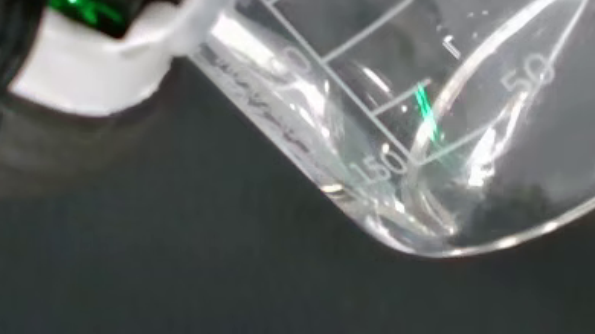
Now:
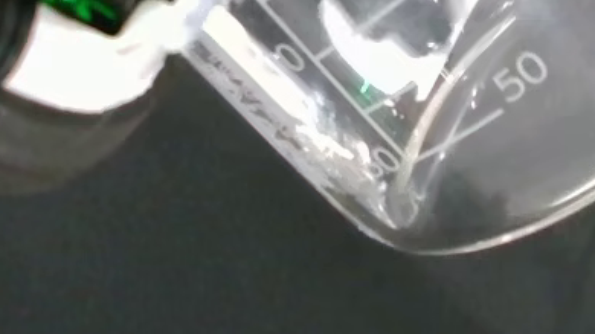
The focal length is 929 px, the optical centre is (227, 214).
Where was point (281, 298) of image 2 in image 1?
[406, 266]
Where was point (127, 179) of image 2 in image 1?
[211, 169]
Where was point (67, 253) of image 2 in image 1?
[161, 254]
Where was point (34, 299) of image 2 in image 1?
[133, 305]
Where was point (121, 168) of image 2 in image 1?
[202, 159]
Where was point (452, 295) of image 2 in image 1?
out of view
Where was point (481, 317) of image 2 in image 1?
out of view
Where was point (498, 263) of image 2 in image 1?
out of view
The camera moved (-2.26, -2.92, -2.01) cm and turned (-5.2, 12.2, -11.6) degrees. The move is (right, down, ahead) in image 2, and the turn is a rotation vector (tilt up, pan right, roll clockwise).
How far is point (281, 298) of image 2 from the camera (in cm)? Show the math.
Same point in image 1: (406, 266)
Lens distortion: small
Without the rotation = (406, 266) rotated by (5.2, -12.2, 11.6) degrees = (202, 196)
Disparity in y = 196 - 298 = -102 px
Pixels from centre = 196 - 214 = -18 px
Depth = (focal length * move down - pixels from centre * move ahead) / disparity = (929 * (-2.92) - (-18) * (-2.01)) / (-102) = (-2712.68 - 36.18) / (-102) = -2748.86 / (-102) = 26.9 cm
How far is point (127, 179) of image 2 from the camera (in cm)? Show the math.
Same point in image 1: (211, 169)
Lens distortion: small
Without the rotation = (211, 169) rotated by (5.2, -12.2, 11.6) degrees = (28, 59)
Disparity in y = 59 - 179 = -120 px
Pixels from centre = 59 - 214 = -155 px
Depth = (focal length * move down - pixels from centre * move ahead) / disparity = (929 * (-2.92) - (-155) * (-2.01)) / (-120) = (-2712.68 - 311.55) / (-120) = -3024.23 / (-120) = 25.2 cm
